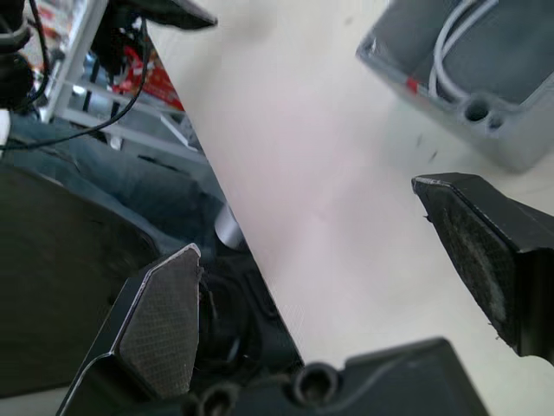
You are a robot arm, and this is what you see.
* **depth reading for the spot at pixel (381, 165):** 188mm
* **the spot at pixel (498, 290) distance from lens:** 68mm
* **the spot at pixel (441, 44)-the spot at pixel (99, 247) closer to camera:** the spot at pixel (441, 44)
* **the spot at pixel (94, 276) depth:** 182mm
* **Distance (the spot at pixel (99, 247), the spot at pixel (378, 328)):** 160mm
* **the spot at pixel (378, 328) distance to camera:** 162mm
* **range the spot at pixel (94, 276) to the spot at pixel (381, 165):** 167mm
